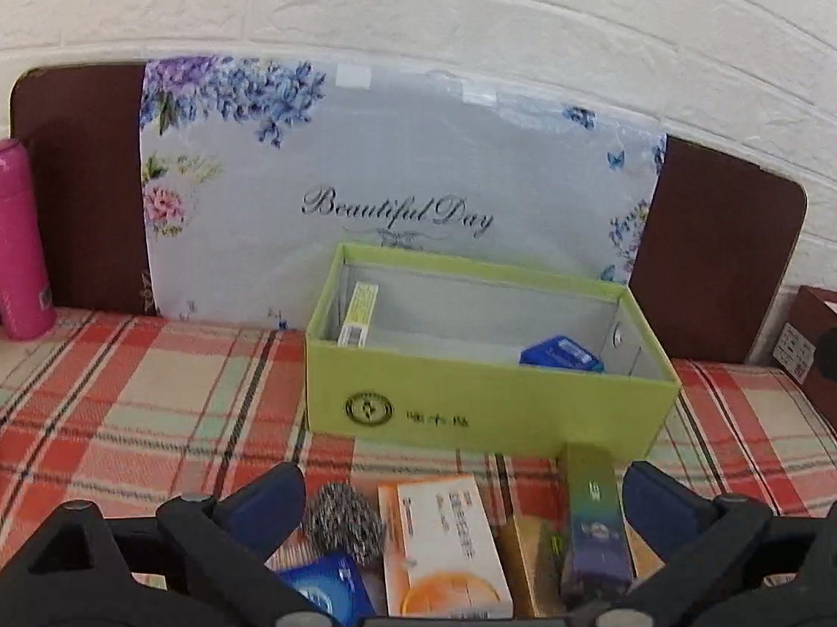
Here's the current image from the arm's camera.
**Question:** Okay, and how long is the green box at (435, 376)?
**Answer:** 27.4 centimeters

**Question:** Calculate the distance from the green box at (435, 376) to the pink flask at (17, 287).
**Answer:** 41.4 centimeters

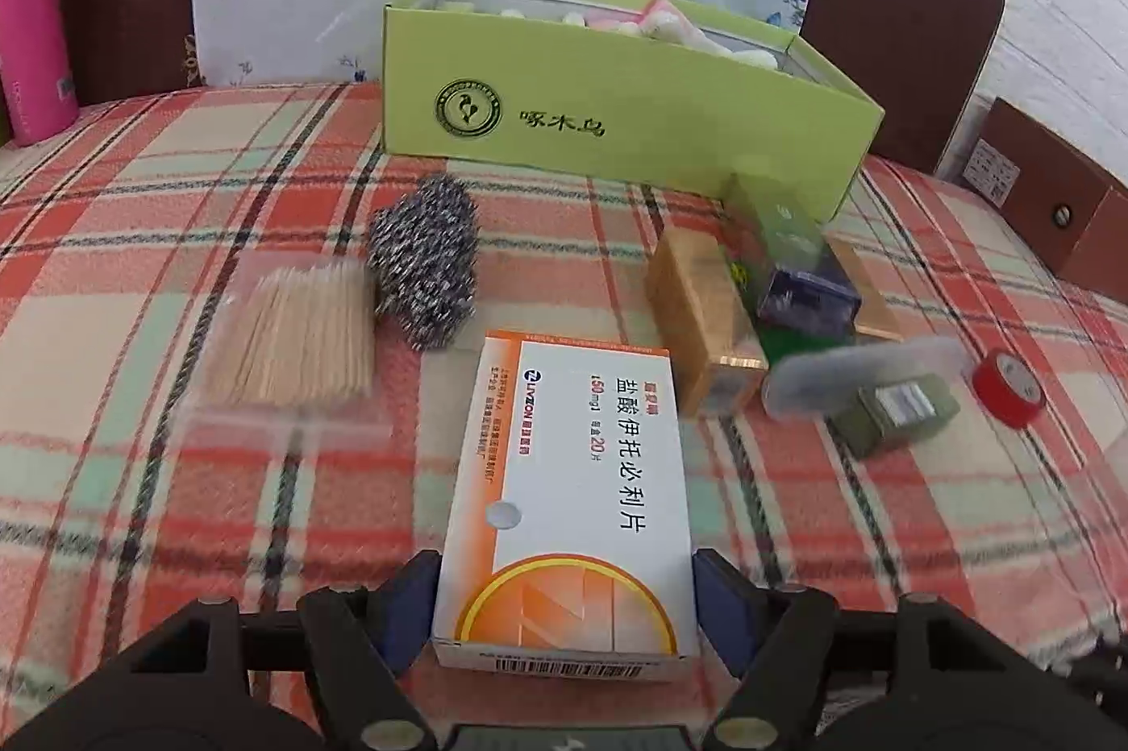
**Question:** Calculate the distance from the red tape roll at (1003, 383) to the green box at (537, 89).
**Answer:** 29.2 centimeters

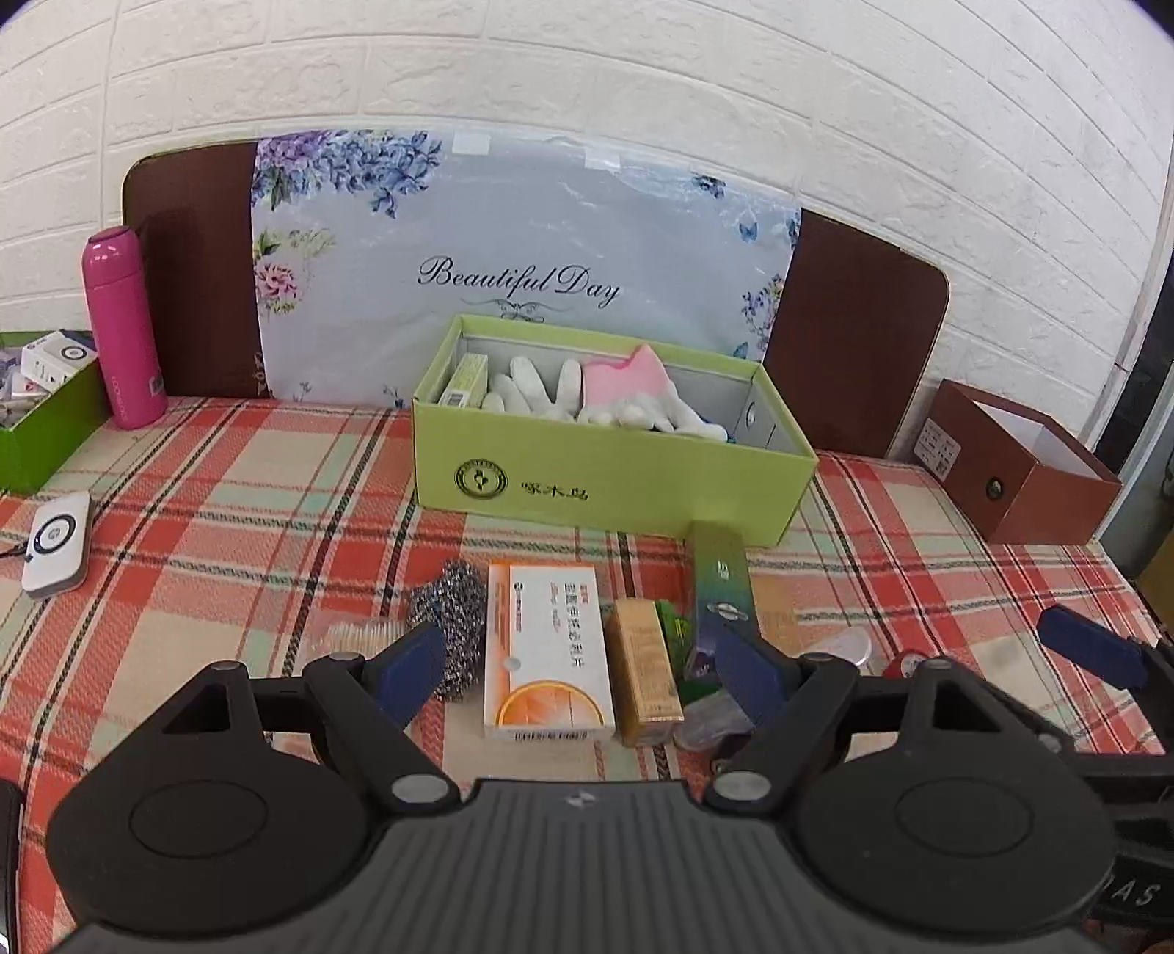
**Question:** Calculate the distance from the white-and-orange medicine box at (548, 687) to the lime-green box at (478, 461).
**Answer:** 15.7 centimeters

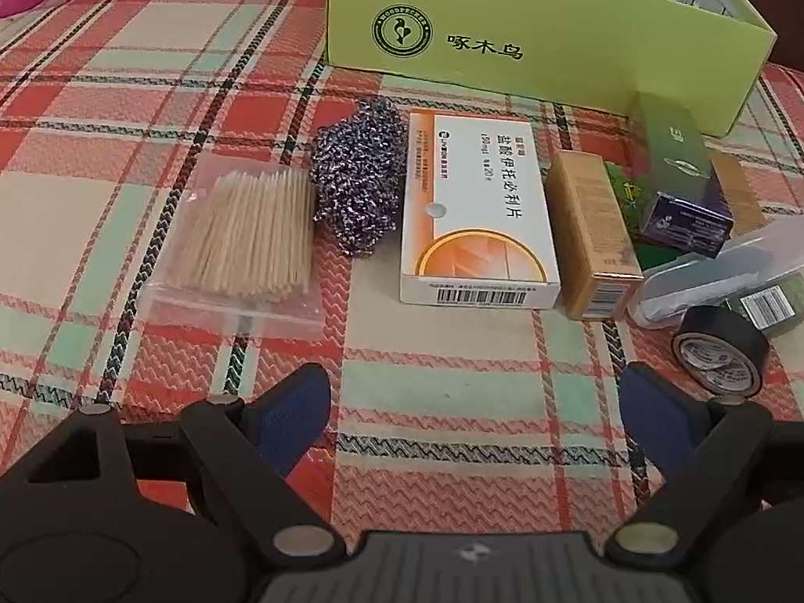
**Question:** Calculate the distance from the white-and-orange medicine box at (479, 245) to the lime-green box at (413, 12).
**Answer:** 15.9 centimeters

